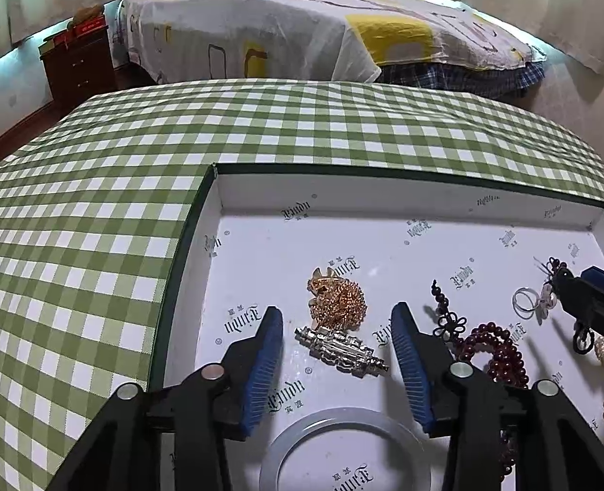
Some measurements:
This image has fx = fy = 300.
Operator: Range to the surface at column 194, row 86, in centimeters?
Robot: Around 36.5 centimeters
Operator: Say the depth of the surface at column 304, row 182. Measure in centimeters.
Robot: Around 16.9 centimeters
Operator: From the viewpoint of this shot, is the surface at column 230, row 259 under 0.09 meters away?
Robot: No
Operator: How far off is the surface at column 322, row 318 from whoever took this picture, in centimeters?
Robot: Around 13.9 centimeters
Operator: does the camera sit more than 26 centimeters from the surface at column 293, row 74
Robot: Yes
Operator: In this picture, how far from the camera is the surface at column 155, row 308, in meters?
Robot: Around 0.146 meters
